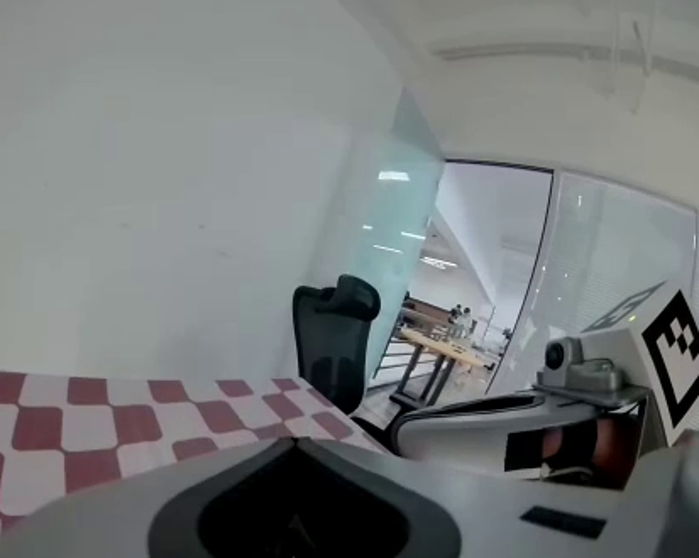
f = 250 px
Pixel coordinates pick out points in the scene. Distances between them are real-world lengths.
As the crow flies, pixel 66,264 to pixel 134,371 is 500 mm.
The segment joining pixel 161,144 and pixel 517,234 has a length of 3164 mm.
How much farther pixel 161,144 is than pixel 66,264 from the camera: 175 mm.
